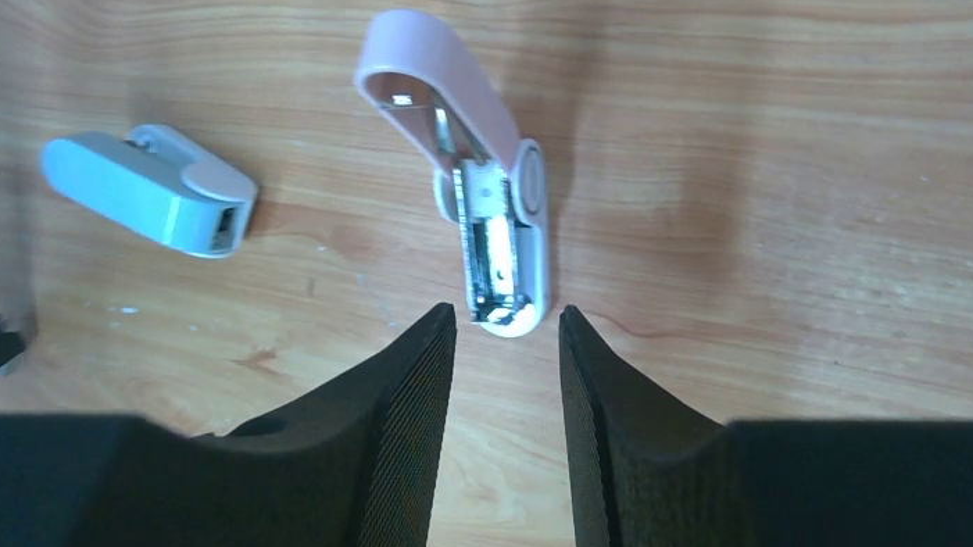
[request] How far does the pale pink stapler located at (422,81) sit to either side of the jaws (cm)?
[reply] left: 1.7 centimeters
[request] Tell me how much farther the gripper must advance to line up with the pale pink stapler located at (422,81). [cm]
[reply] roughly 2.8 centimeters
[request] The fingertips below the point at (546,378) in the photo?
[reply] no
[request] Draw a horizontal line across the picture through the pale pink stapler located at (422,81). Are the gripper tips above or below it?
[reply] below
